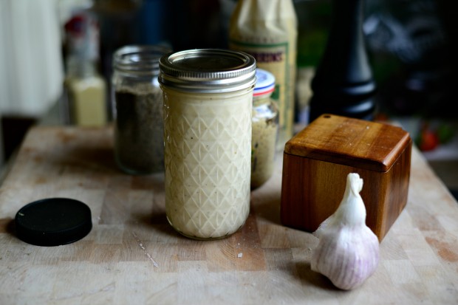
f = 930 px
How wide should I open the fingers to get around the hinged wooden box at (340, 159)? Answer in inches. Just the number.

4.0

Camera distance of the hinged wooden box at (340, 159)? Answer in inches. Just the number.

28.1

Width of the glass spice jar at (207, 140) please. Answer in inches. Just the number.

2.6

The metal jar lid at (207, 70), length end to end? Answer in inches. Just the number.

2.8

Estimate the actual length of the glass spice jar at (207, 140). Answer in inches. Just the number.

5.7

please estimate depth for the metal jar lid at (207, 70)
Answer in inches. Just the number.

26.8

